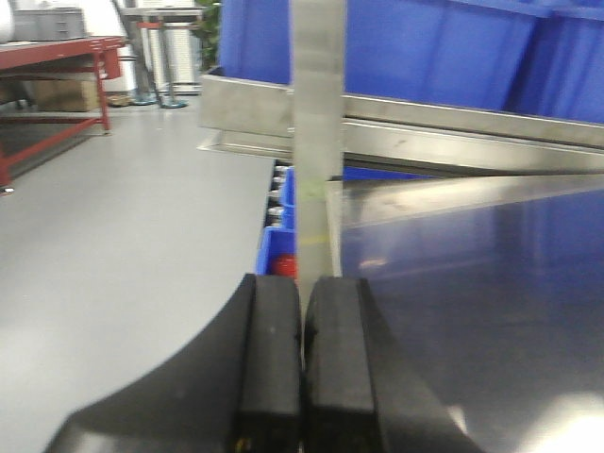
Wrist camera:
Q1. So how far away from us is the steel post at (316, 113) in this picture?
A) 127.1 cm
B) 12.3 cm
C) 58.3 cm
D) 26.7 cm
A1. C) 58.3 cm

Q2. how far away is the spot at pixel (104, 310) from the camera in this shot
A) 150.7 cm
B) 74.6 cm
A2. A) 150.7 cm

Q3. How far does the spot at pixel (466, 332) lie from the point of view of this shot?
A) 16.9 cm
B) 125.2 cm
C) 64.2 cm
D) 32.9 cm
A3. D) 32.9 cm

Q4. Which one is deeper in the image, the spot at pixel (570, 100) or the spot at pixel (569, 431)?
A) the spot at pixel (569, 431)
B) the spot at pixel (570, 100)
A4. B) the spot at pixel (570, 100)

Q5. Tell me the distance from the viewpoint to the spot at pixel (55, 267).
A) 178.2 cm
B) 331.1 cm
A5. A) 178.2 cm

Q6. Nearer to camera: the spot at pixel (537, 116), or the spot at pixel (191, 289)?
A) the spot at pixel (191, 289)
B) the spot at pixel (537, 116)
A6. B) the spot at pixel (537, 116)

